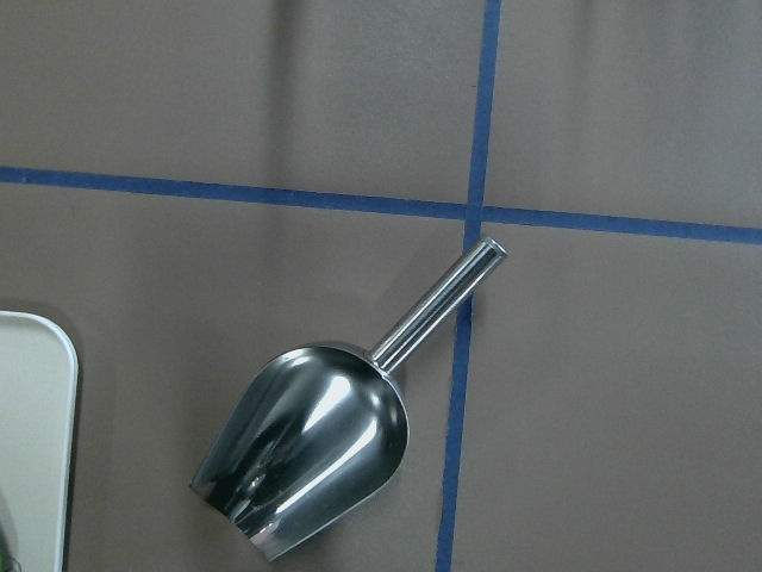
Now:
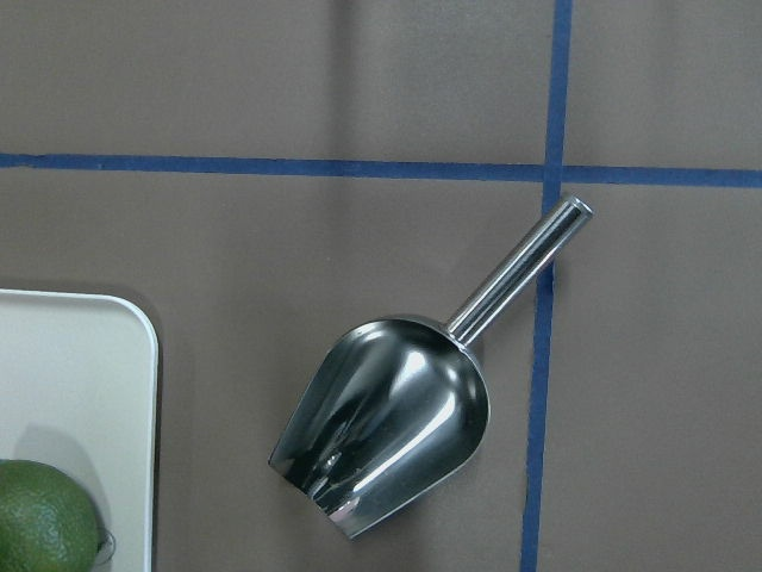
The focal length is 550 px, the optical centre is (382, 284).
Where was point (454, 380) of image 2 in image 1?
[376, 405]
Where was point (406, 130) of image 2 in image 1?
[339, 164]
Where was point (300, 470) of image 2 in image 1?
[223, 492]
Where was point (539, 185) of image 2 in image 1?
[461, 223]
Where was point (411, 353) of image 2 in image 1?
[336, 378]
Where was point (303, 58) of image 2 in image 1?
[241, 88]
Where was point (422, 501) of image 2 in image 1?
[342, 522]
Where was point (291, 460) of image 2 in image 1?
[213, 483]
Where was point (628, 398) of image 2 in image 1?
[536, 423]
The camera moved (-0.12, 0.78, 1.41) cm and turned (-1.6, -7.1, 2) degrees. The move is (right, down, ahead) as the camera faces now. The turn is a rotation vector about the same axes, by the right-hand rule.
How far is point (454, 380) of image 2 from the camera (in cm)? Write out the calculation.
Match in image 1: (376, 405)
Lens distortion: small
With the camera's turn undone = (376, 405) rotated by (1.6, 7.1, -2) degrees = (448, 389)
Disparity in y = 389 − 380 = 9 px, too small to triangulate
Estimated depth ≈ 30.7 cm
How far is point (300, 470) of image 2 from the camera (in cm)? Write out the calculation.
Match in image 1: (223, 492)
Lens distortion: small
With the camera's turn undone = (223, 492) rotated by (1.6, 7.1, -2) degrees = (303, 473)
Disparity in x = 303 − 300 = 3 px, too small to triangulate
Estimated depth ≈ 33.4 cm
